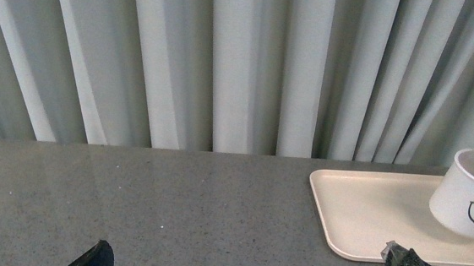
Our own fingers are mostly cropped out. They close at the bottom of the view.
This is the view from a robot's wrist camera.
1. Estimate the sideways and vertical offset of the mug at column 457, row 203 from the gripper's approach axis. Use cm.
It's 27.8 centimetres to the right and 15.0 centimetres down.
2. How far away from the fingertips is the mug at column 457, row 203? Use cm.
The mug at column 457, row 203 is 40.4 centimetres away.
